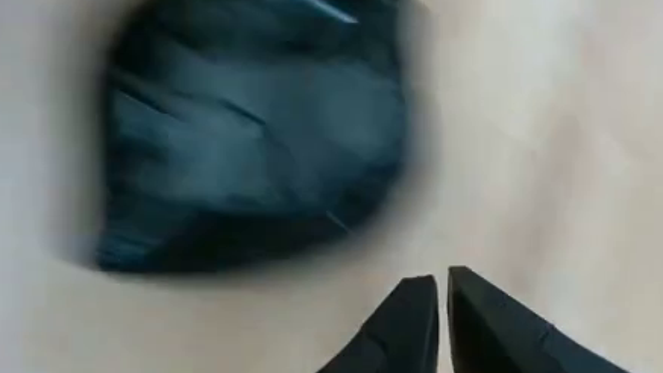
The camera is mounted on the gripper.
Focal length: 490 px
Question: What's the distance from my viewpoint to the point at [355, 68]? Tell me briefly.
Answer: The range from the camera to the point at [355, 68] is 15.7 cm.

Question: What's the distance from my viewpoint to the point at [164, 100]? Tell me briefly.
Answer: The range from the camera to the point at [164, 100] is 14.1 cm.

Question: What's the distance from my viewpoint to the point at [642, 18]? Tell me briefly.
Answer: The range from the camera to the point at [642, 18] is 19.5 cm.

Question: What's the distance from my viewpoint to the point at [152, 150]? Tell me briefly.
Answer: The range from the camera to the point at [152, 150] is 14.0 cm.

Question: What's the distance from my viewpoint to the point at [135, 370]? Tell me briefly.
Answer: The range from the camera to the point at [135, 370] is 13.3 cm.

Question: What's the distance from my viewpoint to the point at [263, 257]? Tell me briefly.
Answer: The range from the camera to the point at [263, 257] is 14.5 cm.

